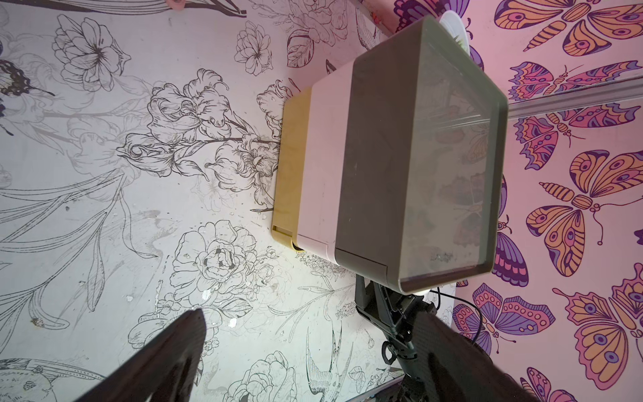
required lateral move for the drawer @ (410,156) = right
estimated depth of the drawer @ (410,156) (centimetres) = 17.0
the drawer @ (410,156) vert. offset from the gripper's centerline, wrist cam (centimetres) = 3.7 up
